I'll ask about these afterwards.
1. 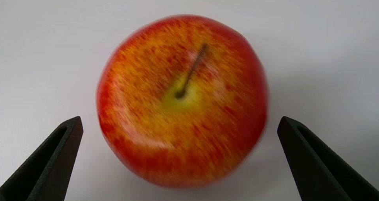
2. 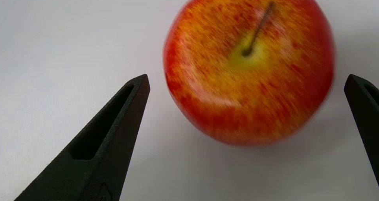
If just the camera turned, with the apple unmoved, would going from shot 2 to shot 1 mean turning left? no
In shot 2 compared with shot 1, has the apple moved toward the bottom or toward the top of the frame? toward the top
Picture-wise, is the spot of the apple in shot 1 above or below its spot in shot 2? below
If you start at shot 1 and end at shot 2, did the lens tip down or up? down
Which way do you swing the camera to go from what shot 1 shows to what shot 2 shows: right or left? left
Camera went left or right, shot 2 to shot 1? right
